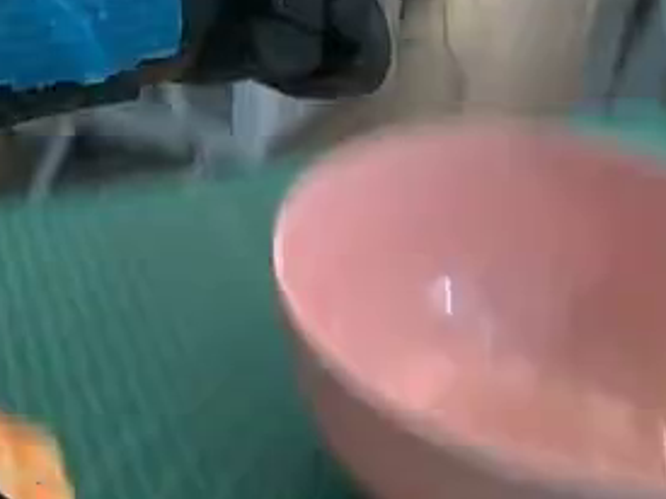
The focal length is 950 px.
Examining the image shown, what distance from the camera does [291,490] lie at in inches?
14.24

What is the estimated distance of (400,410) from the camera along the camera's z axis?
0.270 m

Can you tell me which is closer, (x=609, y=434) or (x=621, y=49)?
(x=609, y=434)

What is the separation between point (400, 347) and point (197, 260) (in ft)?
0.409

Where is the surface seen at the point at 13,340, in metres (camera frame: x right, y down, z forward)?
(-0.143, 0.041, 0.411)

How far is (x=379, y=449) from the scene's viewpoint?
0.285 metres

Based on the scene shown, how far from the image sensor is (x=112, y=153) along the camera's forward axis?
71.06 inches

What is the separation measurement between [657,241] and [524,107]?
1.686 meters

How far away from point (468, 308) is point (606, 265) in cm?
5.9

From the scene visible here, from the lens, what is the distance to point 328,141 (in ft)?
6.009

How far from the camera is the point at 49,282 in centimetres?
44.9

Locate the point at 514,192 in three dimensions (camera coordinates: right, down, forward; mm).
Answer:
(75, -25, 421)

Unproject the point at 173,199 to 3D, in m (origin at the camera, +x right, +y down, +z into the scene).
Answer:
(-0.089, -0.028, 0.522)

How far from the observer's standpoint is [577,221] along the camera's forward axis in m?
0.420

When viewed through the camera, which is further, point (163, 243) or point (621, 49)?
point (621, 49)

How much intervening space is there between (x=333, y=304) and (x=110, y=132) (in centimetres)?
153.9

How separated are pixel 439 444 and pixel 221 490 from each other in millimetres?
122

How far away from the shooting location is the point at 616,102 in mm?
1171

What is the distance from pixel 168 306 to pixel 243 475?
109mm

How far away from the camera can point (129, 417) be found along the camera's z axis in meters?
0.382
